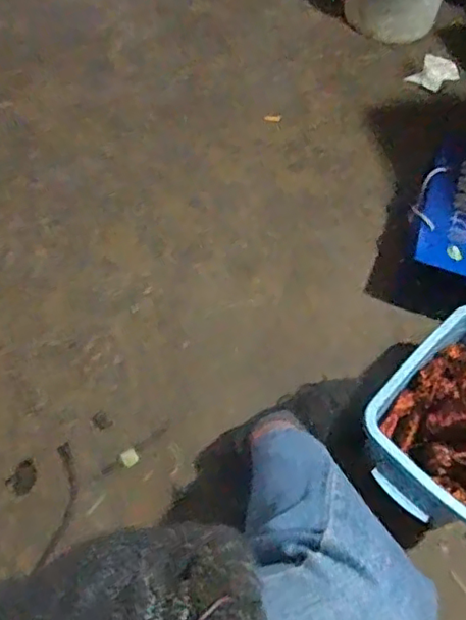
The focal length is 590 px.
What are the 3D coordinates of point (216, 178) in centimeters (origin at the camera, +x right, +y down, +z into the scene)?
(-3.2, -26.1, 114.7)

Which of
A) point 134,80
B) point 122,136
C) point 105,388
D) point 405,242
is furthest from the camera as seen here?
point 134,80

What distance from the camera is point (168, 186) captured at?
1.140 metres

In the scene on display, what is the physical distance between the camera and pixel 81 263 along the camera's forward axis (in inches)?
40.77

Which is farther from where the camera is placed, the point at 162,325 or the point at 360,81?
the point at 360,81

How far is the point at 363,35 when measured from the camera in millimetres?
1337

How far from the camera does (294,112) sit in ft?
4.022

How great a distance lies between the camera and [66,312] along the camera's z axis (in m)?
0.988

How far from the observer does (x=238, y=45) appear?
53.20 inches

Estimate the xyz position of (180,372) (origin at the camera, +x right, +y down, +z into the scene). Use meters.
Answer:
(-0.082, 0.098, 0.951)

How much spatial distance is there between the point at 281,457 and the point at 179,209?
60.8 centimetres

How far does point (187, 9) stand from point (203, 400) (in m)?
1.016

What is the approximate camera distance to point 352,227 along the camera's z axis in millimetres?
1067

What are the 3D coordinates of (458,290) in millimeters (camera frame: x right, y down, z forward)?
(375, -33, 961)

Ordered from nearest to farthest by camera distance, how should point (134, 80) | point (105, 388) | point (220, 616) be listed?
point (220, 616), point (105, 388), point (134, 80)

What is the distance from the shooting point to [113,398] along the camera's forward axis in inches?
36.61

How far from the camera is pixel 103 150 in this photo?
1188 mm

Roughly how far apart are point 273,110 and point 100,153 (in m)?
0.375

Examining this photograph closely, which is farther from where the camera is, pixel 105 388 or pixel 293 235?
pixel 293 235

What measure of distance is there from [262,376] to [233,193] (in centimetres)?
37.8

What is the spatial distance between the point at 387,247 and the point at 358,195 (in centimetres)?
12.9

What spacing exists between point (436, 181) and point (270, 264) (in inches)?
12.46

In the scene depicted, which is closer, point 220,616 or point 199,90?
point 220,616
